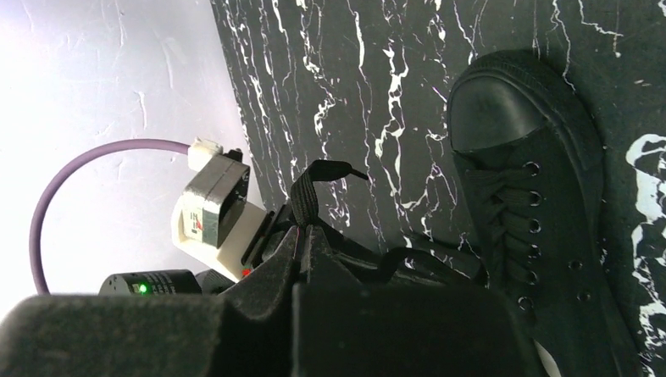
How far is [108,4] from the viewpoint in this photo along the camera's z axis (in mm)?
543

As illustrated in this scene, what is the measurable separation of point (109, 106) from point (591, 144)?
625 mm

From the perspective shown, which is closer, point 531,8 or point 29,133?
point 531,8

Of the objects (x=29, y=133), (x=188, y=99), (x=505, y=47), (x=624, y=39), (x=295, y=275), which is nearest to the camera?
(x=295, y=275)

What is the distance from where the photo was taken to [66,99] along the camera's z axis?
0.54 metres

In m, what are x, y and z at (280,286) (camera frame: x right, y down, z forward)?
(-0.012, 0.023, 0.084)

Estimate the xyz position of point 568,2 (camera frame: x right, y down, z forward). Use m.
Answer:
(0.131, -0.104, 0.206)

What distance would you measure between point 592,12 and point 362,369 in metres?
0.24

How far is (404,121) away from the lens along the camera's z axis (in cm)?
33.7

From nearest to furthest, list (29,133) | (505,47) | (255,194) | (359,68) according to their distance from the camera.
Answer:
(505,47) < (359,68) < (29,133) < (255,194)

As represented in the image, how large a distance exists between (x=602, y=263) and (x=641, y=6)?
0.497 ft

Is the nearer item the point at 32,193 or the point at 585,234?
the point at 585,234

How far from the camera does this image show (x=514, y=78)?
0.680 feet

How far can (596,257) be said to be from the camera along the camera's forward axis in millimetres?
218

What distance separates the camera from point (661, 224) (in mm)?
207

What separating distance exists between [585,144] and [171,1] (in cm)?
62.4

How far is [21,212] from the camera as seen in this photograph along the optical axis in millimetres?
529

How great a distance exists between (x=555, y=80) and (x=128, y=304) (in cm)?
23.7

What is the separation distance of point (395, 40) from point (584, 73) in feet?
0.49

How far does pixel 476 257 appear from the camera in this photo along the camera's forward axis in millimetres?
323

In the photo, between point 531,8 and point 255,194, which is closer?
point 531,8

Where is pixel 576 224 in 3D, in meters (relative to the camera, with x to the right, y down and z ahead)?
(0.137, 0.020, 0.208)

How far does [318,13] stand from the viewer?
1.249 feet
